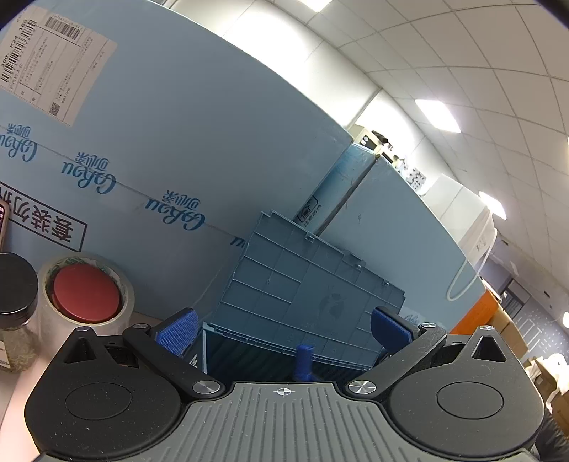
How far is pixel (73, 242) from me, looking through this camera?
18.9 centimeters.
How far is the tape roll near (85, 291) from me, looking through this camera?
16.9 centimeters.
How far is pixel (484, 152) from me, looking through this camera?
270.2 centimeters.
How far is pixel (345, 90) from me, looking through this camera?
336.8 centimeters.
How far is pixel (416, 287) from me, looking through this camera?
33.0 centimeters.
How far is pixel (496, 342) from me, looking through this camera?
6.8 centimeters.
